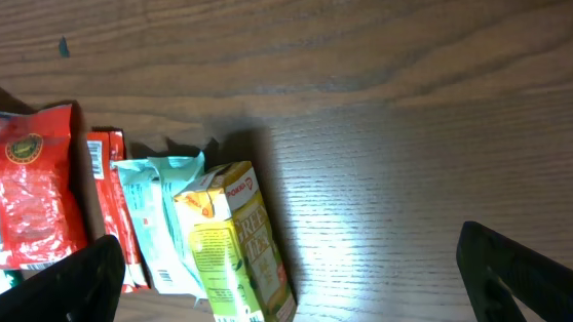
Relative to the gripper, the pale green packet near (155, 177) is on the left.
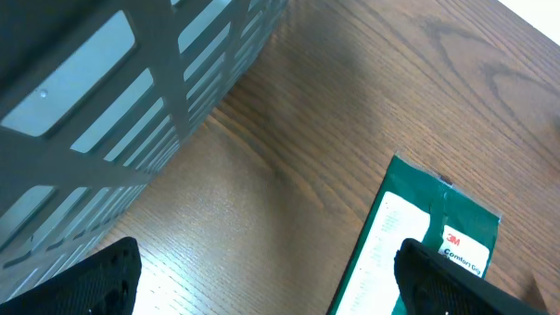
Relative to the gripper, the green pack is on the right.
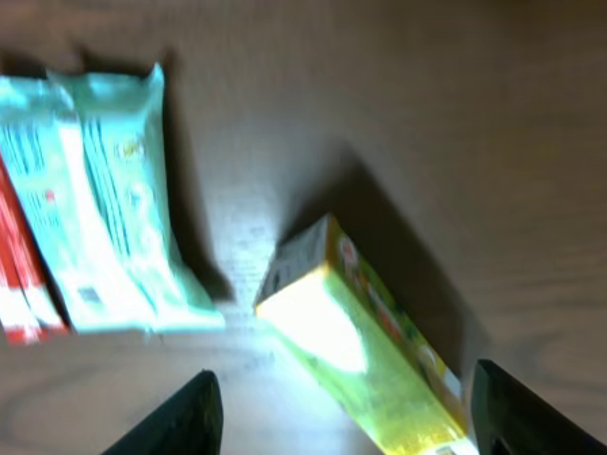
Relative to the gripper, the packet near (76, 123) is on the left.
